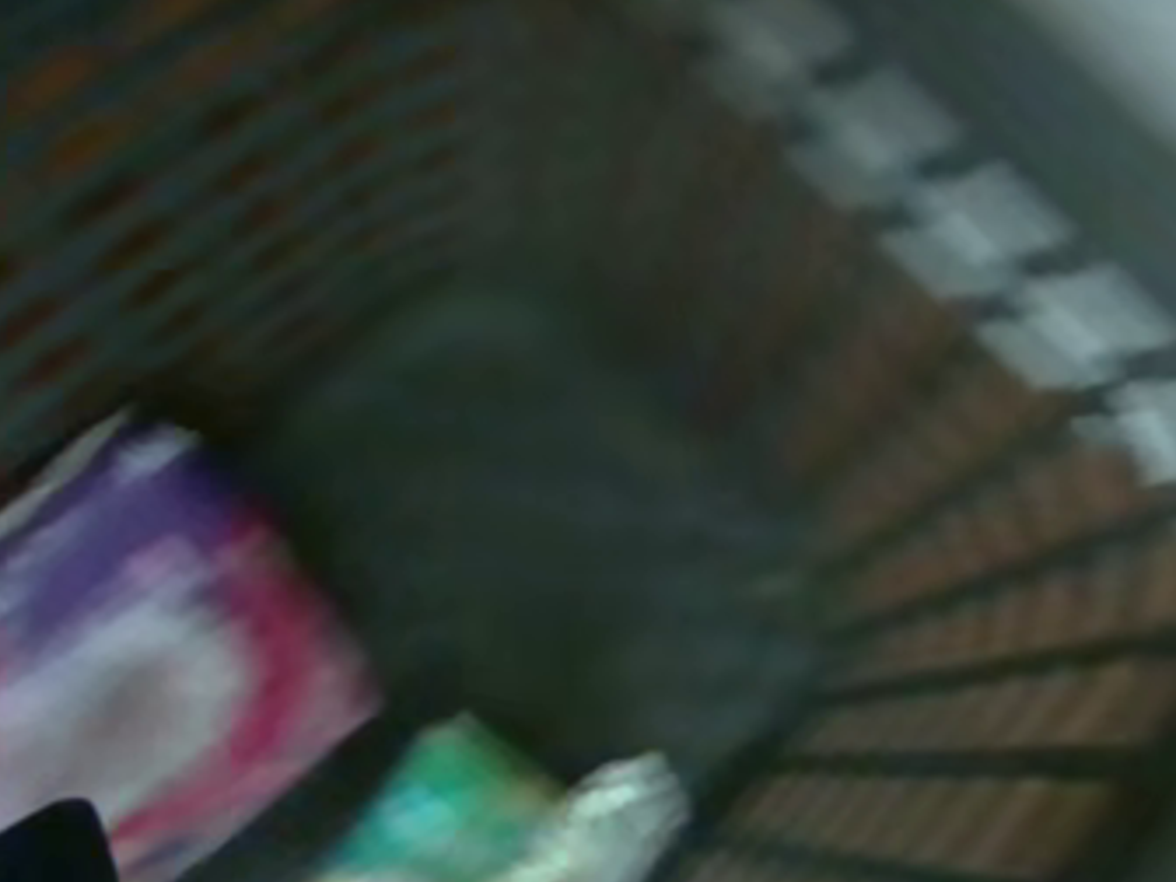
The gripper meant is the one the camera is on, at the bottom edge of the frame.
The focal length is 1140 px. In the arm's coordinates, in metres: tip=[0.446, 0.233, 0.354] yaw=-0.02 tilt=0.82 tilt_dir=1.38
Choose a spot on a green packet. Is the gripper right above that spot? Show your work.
Green packet: at (463, 803)
Where the gripper would land: (504, 861)
Error right in the picture ≈ -0.015 m
Error up in the picture ≈ 0.018 m
Picture right, in the arm's axes = (cos(yaw), sin(yaw)) = (cos(-0.02), sin(-0.02)) = (1.000, -0.020)
Picture up, in the arm's axes = (-sin(yaw), cos(yaw)) = (0.020, 1.000)
Move = error right * picture right + error up * picture up = -0.015 * (1.000, -0.020) + 0.018 * (0.020, 1.000) = (-0.015, 0.018) m
New position = tip + move = (0.446, 0.233) + (-0.015, 0.018) = (0.431, 0.251) m
Distance to move = sqrt((-0.015)^2 + 0.018^2) = 0.023 m
Lined up (within 0.02 m)? 0.023 >= 0.02, so no
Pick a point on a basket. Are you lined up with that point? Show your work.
Basket: at (785, 397)
Where the gripper would land: (504, 861)
Error right in the picture ≈ 0.083 m
Error up in the picture ≈ 0.152 m
Picture right, in the arm's axes = (cos(yaw), sin(yaw)) = (cos(-0.02), sin(-0.02)) = (1.000, -0.020)
Picture up, in the arm's axes = (-sin(yaw), cos(yaw)) = (0.020, 1.000)
Move = error right * picture right + error up * picture up = 0.083 * (1.000, -0.020) + 0.152 * (0.020, 1.000) = (0.086, 0.150) m
New position = tip + move = (0.446, 0.233) + (0.086, 0.150) = (0.532, 0.383) m
Distance to move = sqrt(0.086^2 + 0.150^2) = 0.173 m
Lined up (within 0.02 m)? 0.173 >= 0.02, so no
